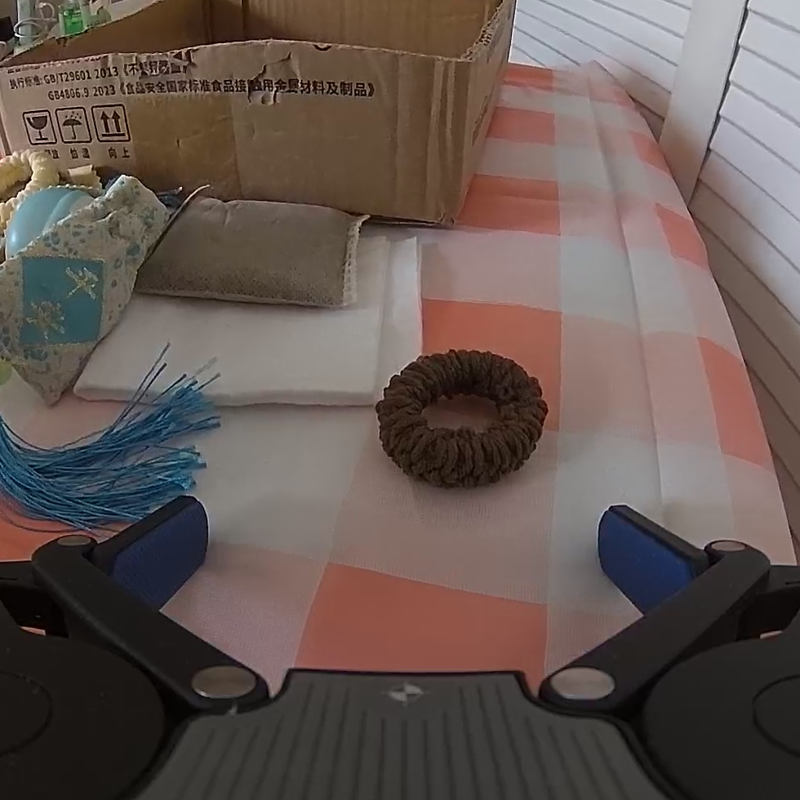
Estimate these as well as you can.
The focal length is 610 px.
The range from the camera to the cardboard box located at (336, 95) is 22.4 cm.
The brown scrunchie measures 4.8 cm across.
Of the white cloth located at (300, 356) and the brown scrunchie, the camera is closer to the brown scrunchie.
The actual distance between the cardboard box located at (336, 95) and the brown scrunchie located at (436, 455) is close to 15.1 cm.
